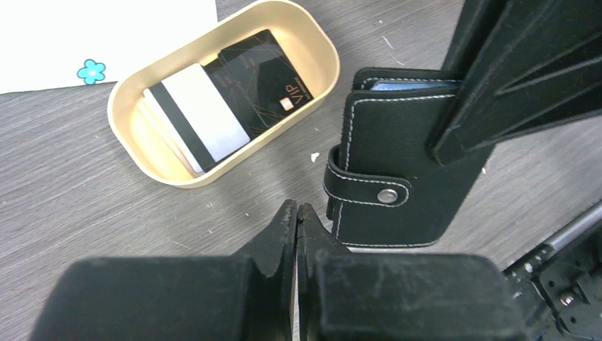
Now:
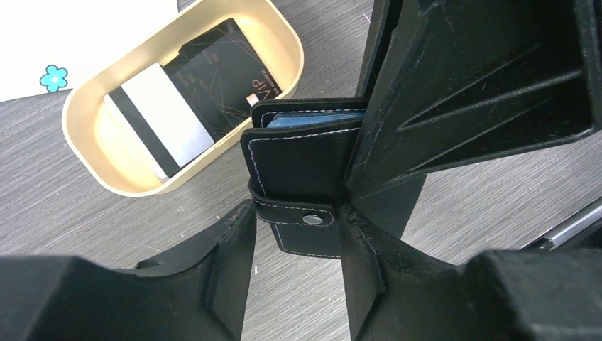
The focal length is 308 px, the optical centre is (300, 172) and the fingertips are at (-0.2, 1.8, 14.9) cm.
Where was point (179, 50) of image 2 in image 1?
[218, 54]
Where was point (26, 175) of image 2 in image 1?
[53, 165]
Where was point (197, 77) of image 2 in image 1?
[234, 79]
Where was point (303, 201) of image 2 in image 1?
[383, 174]
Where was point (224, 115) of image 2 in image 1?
[259, 116]
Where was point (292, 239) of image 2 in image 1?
[352, 225]
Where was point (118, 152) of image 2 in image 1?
[152, 145]
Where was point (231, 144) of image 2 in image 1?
[263, 144]
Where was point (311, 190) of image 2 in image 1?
[394, 160]
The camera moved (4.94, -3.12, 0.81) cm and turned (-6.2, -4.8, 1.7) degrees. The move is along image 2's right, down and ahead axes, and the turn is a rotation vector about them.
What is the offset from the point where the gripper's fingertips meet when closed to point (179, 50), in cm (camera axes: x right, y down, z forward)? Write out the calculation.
Same point in image 1: (218, 54)
Lens distortion: small
Without the rotation = (218, 54) rotated by (6.2, 4.8, -1.7) degrees = (238, 19)
Disparity in x = 238 − 179 = 59 px
Pixels from centre = 238 − 300 = -62 px
Depth = (focal length × move right − pixels from centre × move ahead) ÷ disparity = (308 × 4.94 − (-62) × 0.81) ÷ 59 = (1521.52 − (-50.22)) ÷ 59 = 1571.74 ÷ 59 = 26.6 cm
Right of the camera ≈ -10.6 cm
Down from the camera ≈ -10.6 cm
Offset = (right, down, depth) − fingertips = (-10.6, -10.6, 26.6) − (-0.2, 1.8, 14.9) = (-10.4, -12.4, 11.7) cm
Between the fingers? no
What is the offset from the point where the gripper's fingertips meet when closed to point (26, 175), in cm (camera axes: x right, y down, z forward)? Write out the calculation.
Same point in image 1: (53, 165)
Lens distortion: small
Without the rotation = (53, 165) rotated by (6.2, 4.8, -1.7) degrees = (91, 139)
Disparity in x = 91 − 26 = 65 px
Pixels from centre = 91 − 300 = -209 px
Depth = (focal length × move right − pixels from centre × move ahead) ÷ disparity = (308 × 4.94 − (-209) × 0.81) ÷ 65 = (1521.52 − (-169.29)) ÷ 65 = 1690.81 ÷ 65 = 26.0 cm
Right of the camera ≈ -23.5 cm
Down from the camera ≈ 0.3 cm
Offset = (right, down, depth) − fingertips = (-23.5, 0.3, 26.0) − (-0.2, 1.8, 14.9) = (-23.3, -1.5, 11.1) cm
Between the fingers? no
